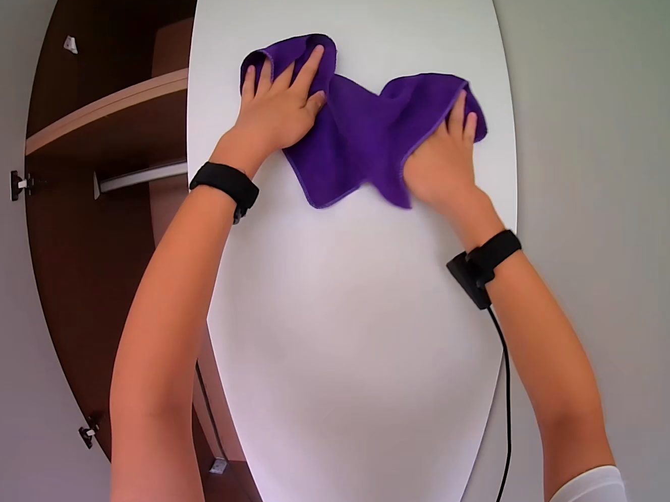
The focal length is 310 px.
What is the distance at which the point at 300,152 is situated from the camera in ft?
1.191

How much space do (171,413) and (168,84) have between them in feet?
1.391

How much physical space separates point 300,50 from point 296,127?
0.123 metres

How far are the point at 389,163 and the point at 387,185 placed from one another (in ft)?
0.084

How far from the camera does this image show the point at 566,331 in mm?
231

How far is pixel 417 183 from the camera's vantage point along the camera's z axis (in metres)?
0.327

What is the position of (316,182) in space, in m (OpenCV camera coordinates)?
(-0.022, -0.083, 0.366)

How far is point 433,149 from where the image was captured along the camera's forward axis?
0.331 m

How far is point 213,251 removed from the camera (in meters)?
0.236

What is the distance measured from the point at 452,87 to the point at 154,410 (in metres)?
0.447

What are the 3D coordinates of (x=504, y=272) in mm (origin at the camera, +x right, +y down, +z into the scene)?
(162, 18, 265)

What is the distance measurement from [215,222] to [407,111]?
0.245 metres

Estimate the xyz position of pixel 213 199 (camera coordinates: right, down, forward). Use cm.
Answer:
(-9.9, -4.4, 24.0)

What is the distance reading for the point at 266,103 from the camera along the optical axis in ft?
1.063

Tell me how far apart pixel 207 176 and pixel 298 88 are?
0.167m

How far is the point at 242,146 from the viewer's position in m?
0.272

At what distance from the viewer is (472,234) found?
28.7 cm

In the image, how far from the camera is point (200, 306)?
0.727 ft
